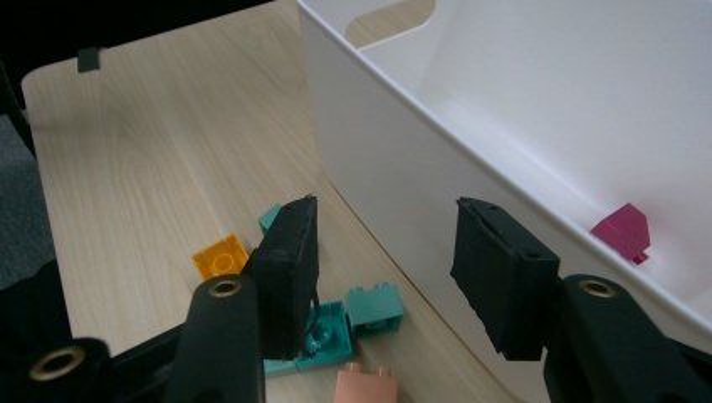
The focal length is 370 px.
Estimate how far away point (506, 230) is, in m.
0.079
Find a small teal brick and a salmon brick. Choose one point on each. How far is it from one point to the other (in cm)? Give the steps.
Small teal brick: pixel (375, 306), depth ≈ 21.1 cm
Salmon brick: pixel (361, 385), depth ≈ 18.7 cm
Difference across the image ≈ 3.5 cm
Depth difference = 21.1 − 18.7 = 2.4 cm
Total distance = √(difference across the image² + depth difference²) = √(3.5² + 2.4²) = 4.2 cm
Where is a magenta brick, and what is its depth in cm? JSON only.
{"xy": [625, 230], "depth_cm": 24.1}
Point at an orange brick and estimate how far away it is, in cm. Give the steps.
Position in the image: (220, 256)
Opposite edges: (199, 271), (244, 248)
Size in pixels = √((244 − 199)² + (271 − 248)²) = 51 px
True size ≈ 3.1 cm
Depth = focal length × true size / size in pixels = 370 × 3.1 / 51 = 22.5 cm
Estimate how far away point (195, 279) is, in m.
0.252
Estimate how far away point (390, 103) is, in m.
0.149
